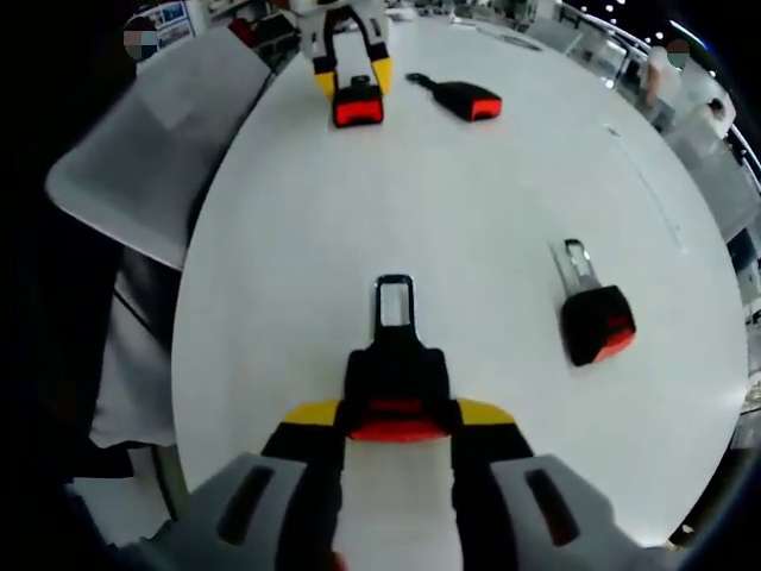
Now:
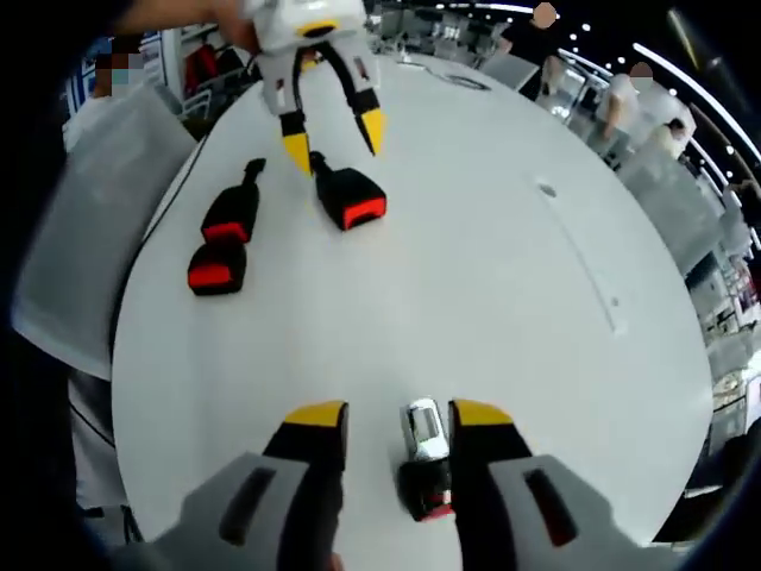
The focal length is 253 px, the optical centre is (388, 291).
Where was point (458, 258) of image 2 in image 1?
[561, 156]
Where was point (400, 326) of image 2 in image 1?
[534, 190]
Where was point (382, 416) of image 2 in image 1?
[538, 259]
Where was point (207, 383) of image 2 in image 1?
[342, 232]
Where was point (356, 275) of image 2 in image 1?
[487, 151]
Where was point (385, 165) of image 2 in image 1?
hidden
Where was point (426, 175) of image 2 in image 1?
[517, 99]
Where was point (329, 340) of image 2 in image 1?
[479, 192]
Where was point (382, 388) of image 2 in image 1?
[533, 234]
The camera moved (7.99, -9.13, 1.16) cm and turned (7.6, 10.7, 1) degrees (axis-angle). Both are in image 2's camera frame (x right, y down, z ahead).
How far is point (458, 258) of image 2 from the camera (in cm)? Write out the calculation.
In image 1: (561, 156)
Lens distortion: too large to triangulate
Estimated depth ≈ 23.9 cm
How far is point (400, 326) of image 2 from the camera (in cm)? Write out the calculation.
In image 1: (534, 190)
Lens distortion: too large to triangulate
Estimated depth ≈ 19.9 cm
